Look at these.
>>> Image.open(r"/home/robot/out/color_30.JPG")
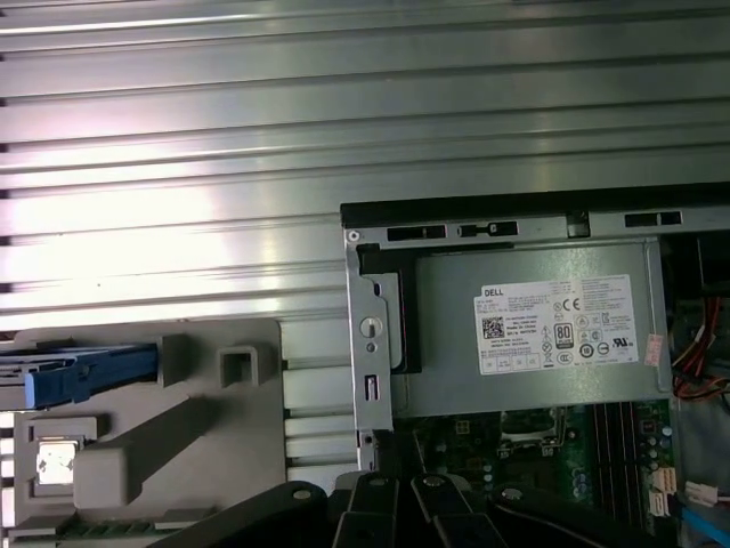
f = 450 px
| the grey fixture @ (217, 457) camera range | 36.1cm |
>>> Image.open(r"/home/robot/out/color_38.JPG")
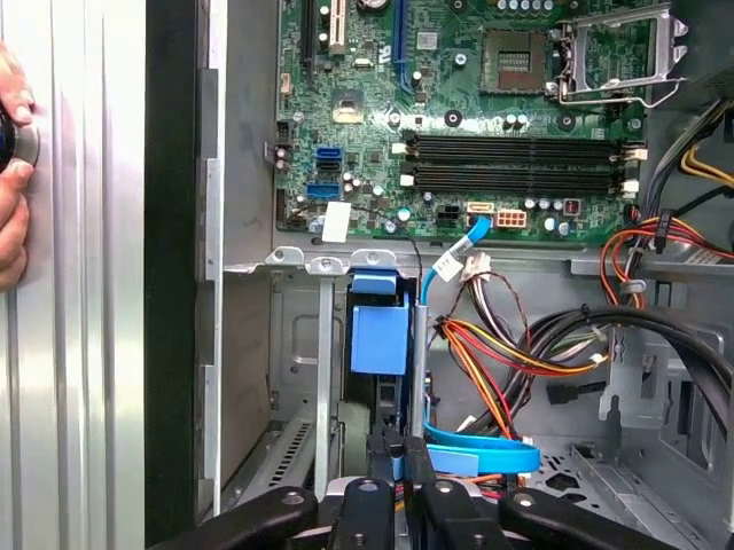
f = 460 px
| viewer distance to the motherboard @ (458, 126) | 30.4cm |
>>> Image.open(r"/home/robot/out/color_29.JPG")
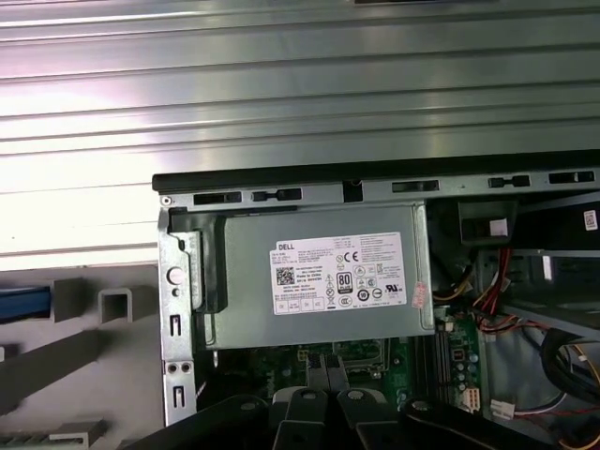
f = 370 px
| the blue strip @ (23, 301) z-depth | 29.7cm |
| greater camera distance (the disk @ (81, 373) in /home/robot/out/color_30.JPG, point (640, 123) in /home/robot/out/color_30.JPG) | Point (640, 123) in /home/robot/out/color_30.JPG |
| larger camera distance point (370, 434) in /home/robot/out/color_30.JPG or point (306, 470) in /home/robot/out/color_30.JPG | Point (306, 470) in /home/robot/out/color_30.JPG |
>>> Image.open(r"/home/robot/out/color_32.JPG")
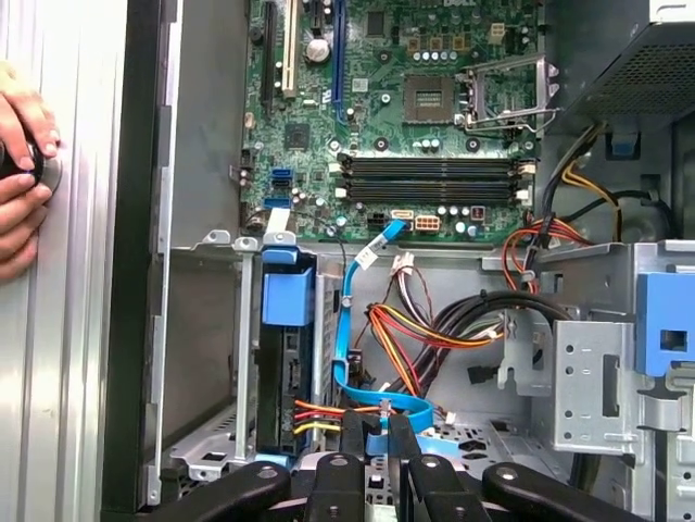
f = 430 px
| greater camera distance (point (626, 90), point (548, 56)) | Point (548, 56) |
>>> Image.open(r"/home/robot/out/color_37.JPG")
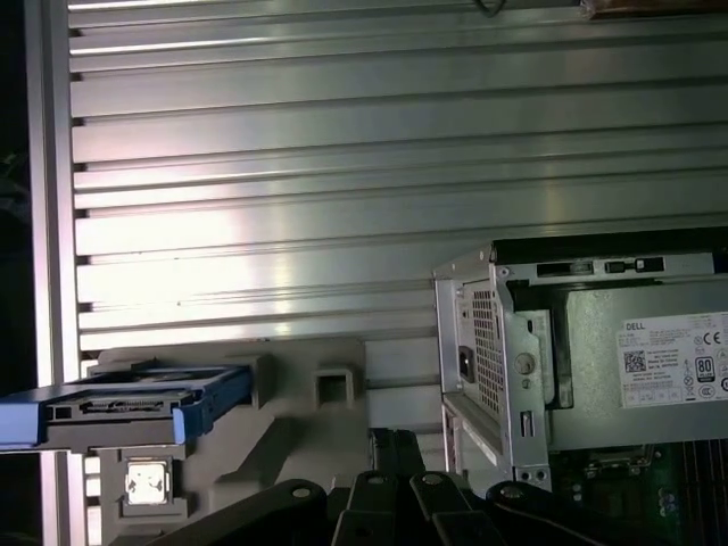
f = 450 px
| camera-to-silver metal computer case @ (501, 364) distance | 20.8cm |
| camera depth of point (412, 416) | 37.0cm |
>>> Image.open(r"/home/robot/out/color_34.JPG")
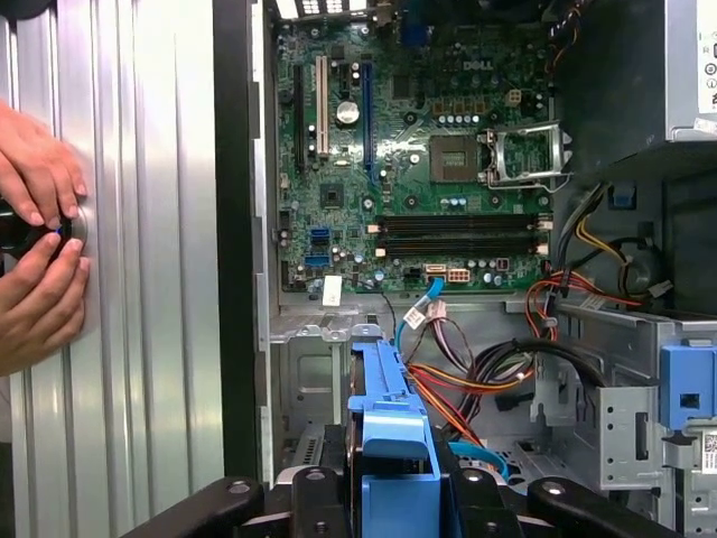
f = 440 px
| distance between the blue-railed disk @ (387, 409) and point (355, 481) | 2.1cm |
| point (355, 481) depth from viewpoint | 11.6cm |
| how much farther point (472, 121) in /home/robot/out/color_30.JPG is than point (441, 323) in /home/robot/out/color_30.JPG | 16.8cm |
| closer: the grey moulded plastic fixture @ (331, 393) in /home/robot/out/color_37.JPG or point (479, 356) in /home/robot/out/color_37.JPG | Point (479, 356) in /home/robot/out/color_37.JPG |
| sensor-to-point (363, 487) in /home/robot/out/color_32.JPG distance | 10.0cm |
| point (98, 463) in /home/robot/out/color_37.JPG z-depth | 36.6cm |
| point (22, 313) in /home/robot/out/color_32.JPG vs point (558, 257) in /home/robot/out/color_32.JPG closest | Point (558, 257) in /home/robot/out/color_32.JPG |
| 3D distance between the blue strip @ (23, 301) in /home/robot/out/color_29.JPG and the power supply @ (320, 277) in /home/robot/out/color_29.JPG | 25.1cm |
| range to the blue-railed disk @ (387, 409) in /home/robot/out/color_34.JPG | 12.5cm |
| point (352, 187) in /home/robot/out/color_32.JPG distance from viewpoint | 35.3cm |
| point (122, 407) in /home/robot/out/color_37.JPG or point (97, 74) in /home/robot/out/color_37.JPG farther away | Point (97, 74) in /home/robot/out/color_37.JPG |
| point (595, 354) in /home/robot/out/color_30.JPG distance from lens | 21.6cm |
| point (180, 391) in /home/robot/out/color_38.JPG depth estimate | 16.4cm |
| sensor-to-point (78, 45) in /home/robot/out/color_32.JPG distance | 41.4cm |
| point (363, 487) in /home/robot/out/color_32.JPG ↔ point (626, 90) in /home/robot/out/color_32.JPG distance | 29.4cm |
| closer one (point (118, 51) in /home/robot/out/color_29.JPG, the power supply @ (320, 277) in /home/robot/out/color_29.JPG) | The power supply @ (320, 277) in /home/robot/out/color_29.JPG |
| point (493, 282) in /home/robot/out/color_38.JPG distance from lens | 31.8cm |
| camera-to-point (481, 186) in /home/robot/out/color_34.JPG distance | 39.8cm |
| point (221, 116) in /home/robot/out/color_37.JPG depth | 38.2cm |
